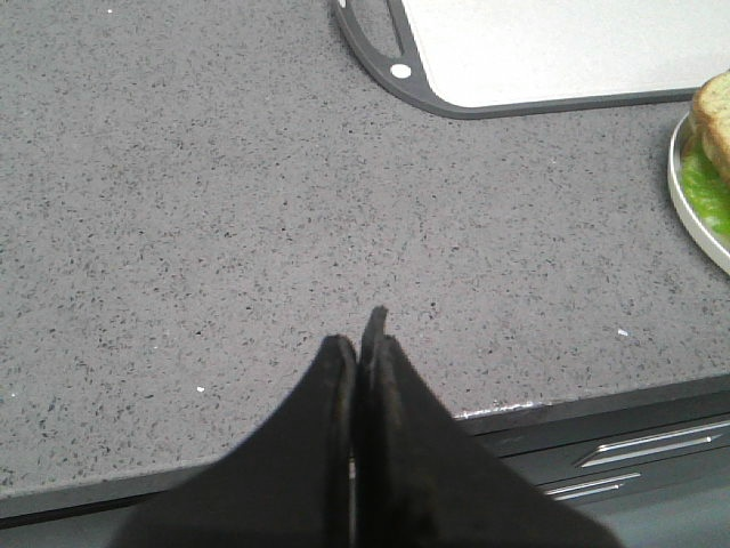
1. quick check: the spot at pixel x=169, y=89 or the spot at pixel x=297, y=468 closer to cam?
The spot at pixel x=297, y=468.
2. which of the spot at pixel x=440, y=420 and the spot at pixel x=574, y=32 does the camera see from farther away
The spot at pixel x=574, y=32.
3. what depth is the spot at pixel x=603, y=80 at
Roughly 0.415 m.
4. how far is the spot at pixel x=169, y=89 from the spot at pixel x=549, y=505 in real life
Roughly 0.399 m.
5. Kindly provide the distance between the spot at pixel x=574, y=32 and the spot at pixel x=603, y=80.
Roughly 0.058 m.
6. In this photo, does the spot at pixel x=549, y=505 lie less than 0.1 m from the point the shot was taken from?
Yep.
